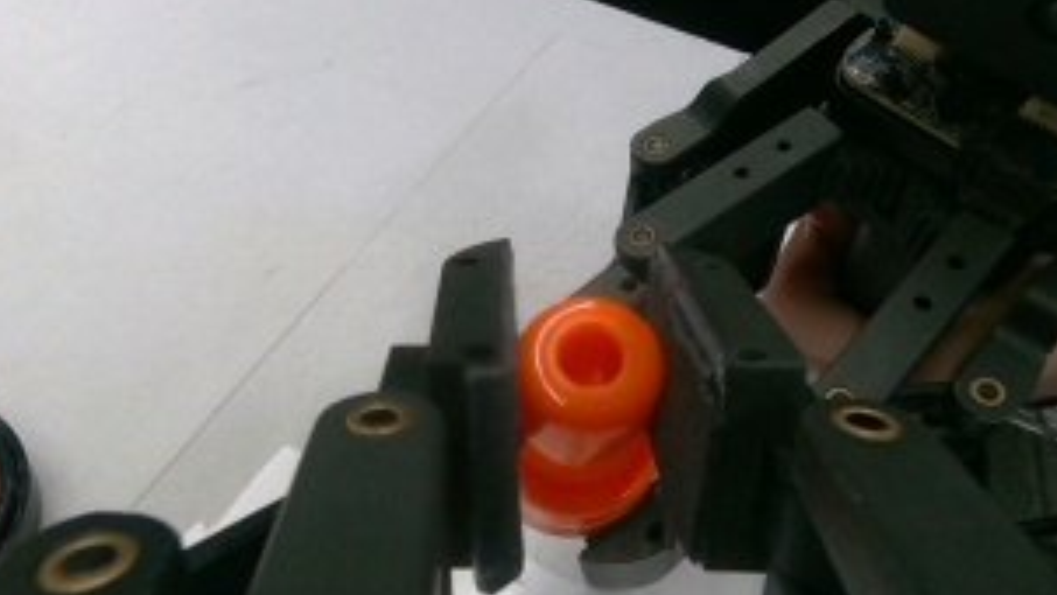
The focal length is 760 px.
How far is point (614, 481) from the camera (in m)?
0.103
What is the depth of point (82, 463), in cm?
18.1
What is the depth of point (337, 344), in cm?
22.2
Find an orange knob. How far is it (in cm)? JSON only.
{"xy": [586, 344], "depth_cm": 10.1}
